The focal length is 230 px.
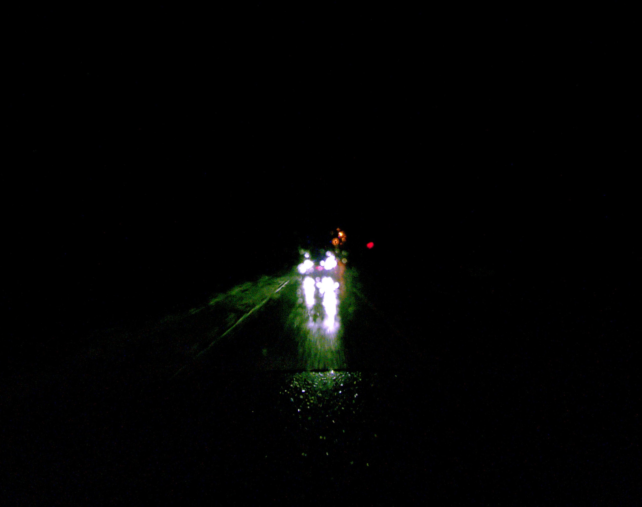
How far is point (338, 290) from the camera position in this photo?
997 centimetres

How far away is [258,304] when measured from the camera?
23.5ft

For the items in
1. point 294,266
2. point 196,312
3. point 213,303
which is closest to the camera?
point 196,312

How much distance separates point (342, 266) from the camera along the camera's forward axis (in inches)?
1059

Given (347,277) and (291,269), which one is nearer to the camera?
(347,277)

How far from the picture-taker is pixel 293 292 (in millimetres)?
9689

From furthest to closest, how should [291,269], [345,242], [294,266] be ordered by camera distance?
1. [345,242]
2. [294,266]
3. [291,269]

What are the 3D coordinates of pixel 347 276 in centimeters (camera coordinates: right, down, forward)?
(177, 146, 1601)

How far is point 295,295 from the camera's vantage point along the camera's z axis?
8.89 meters

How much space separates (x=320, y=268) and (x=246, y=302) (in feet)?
31.2

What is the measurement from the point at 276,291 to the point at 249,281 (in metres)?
3.09

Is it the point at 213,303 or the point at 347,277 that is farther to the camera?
the point at 347,277

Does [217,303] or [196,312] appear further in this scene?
[217,303]

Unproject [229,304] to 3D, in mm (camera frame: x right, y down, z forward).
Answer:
(-2909, 1511, 7041)

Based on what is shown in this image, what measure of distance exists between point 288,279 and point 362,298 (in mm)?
6669

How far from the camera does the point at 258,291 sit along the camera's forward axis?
937 cm

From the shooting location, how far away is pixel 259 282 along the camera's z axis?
38.6 feet

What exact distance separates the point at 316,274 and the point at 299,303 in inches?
373

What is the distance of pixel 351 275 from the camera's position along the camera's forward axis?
55.8ft

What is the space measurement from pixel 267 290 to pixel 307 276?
21.6 feet

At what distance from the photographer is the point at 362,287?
35.3 feet

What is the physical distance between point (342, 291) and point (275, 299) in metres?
2.93

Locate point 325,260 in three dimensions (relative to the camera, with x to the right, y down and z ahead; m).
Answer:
(0.23, 0.40, 18.32)
